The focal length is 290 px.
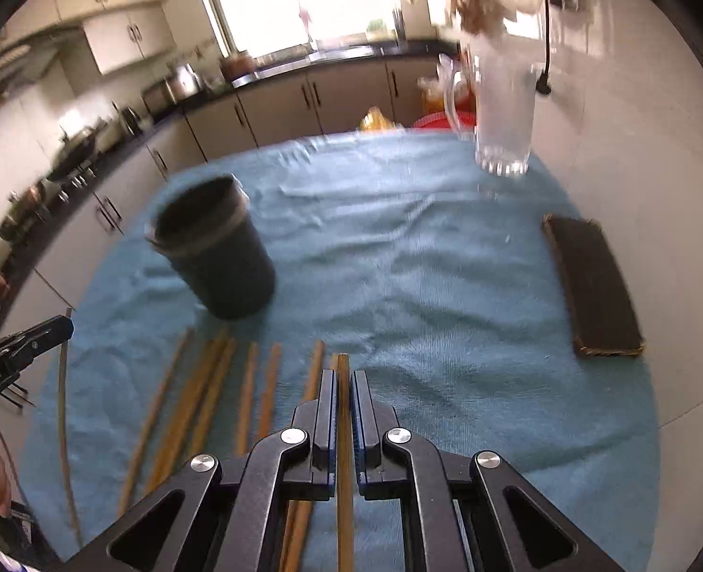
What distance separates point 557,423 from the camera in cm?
14.2

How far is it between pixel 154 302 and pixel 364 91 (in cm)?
129.8

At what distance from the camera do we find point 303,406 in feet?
0.305

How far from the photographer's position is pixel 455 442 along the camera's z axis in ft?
0.500

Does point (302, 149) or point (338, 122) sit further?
point (338, 122)

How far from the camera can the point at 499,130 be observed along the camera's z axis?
29.8cm

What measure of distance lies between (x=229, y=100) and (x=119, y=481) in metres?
1.589

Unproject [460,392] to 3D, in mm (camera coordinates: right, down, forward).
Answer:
(73, 69, 173)

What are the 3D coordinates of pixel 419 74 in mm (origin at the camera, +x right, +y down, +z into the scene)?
(316, -957, 1031)

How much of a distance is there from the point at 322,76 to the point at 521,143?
116.9 cm

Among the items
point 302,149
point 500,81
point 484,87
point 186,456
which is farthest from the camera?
point 302,149

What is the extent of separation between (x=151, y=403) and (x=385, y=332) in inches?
8.44

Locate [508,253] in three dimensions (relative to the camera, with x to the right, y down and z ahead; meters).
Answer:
(0.146, -0.032, 0.242)

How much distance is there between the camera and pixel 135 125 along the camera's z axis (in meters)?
1.204

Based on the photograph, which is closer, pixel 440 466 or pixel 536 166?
pixel 440 466

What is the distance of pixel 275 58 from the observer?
1.432 meters

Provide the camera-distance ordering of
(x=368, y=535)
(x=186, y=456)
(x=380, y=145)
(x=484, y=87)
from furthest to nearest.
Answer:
1. (x=380, y=145)
2. (x=484, y=87)
3. (x=186, y=456)
4. (x=368, y=535)

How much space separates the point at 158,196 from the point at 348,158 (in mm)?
402

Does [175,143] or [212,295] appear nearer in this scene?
[212,295]

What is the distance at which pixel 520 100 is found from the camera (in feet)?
0.826

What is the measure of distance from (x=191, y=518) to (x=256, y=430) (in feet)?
0.482

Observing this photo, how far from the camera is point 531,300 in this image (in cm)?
20.7

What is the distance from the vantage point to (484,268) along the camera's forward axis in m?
0.235
